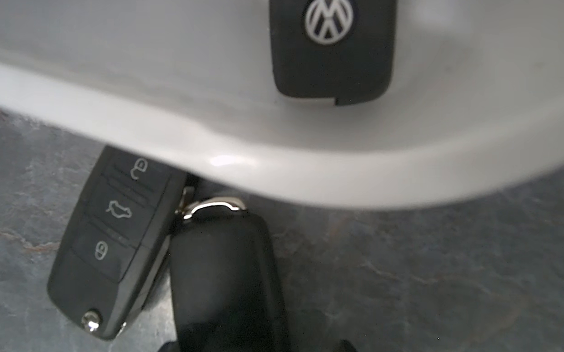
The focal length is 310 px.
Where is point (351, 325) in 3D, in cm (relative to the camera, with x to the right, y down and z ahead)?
(2.1, 4.5, 10.0)

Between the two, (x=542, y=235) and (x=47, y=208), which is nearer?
(x=542, y=235)

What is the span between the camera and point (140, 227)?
9.2cm

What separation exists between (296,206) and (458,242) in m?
0.049

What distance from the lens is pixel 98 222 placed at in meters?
0.094

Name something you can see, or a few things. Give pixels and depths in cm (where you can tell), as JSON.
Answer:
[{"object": "storage box", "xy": [396, 185]}, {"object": "table", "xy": [492, 303], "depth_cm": 9.5}, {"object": "car key", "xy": [232, 326], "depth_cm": 8.9}]

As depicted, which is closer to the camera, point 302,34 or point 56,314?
point 302,34

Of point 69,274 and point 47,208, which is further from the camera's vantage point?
point 47,208

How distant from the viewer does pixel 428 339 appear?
3.83 inches

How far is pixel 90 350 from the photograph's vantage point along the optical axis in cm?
11.3

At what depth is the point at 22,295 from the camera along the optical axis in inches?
4.63

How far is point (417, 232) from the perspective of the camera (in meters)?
0.097

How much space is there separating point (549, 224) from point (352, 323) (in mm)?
62

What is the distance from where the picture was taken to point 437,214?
0.096m

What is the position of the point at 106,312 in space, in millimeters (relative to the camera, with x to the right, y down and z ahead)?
(-57, 41, 94)

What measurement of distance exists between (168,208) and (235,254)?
2.4 centimetres

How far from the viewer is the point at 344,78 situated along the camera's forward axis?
83 millimetres
